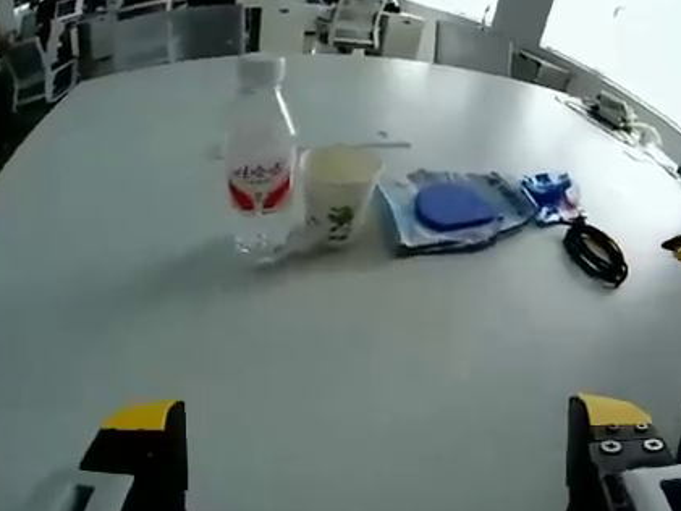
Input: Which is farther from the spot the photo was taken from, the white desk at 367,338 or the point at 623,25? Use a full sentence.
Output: Of the white desk at 367,338 and the point at 623,25, the one farther from the camera is the point at 623,25.
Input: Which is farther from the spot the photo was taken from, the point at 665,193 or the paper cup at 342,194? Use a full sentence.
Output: Of the point at 665,193 and the paper cup at 342,194, the one farther from the camera is the point at 665,193.
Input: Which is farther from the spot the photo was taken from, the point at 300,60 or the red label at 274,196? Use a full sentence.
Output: Of the point at 300,60 and the red label at 274,196, the one farther from the camera is the point at 300,60.
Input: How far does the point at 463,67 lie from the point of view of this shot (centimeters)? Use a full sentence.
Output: The estimated depth of the point at 463,67 from the camera is 126.4 centimeters.
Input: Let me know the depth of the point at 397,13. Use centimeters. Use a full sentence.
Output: The range from the camera to the point at 397,13 is 273.5 centimeters.
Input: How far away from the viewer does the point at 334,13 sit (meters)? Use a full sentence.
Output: The point at 334,13 lies at roughly 2.614 meters from the camera.
